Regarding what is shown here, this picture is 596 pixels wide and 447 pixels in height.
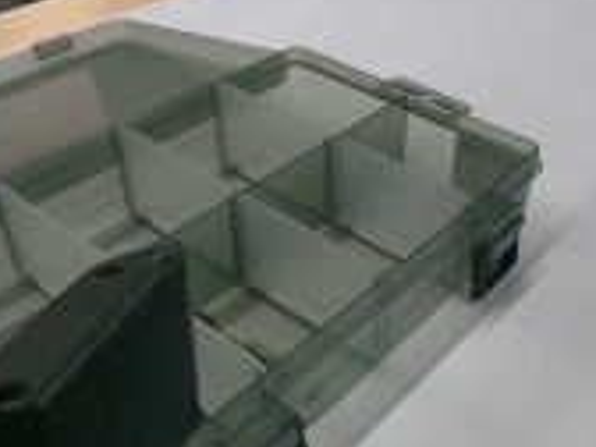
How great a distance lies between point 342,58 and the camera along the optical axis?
1.436ft

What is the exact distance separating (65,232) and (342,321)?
0.090m

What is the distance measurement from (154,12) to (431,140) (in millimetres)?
241

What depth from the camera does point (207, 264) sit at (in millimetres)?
268

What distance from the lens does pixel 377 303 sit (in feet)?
0.745

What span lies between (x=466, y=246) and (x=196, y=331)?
0.317ft

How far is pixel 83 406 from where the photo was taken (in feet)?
0.215

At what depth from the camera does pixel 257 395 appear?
7.74 inches

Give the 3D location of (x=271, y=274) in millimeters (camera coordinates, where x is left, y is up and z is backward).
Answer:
(8, -18, -270)

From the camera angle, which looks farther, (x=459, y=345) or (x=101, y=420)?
(x=459, y=345)

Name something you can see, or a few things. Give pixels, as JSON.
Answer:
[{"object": "box", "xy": [186, 232]}]

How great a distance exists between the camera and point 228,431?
0.191 metres

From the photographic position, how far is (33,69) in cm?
41.9

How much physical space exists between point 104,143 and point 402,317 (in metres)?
0.130

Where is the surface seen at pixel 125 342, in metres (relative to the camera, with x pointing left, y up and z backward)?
(0.015, -0.011, -0.073)

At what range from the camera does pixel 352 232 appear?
30.5 centimetres

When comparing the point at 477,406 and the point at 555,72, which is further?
the point at 555,72

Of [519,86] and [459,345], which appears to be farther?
[519,86]
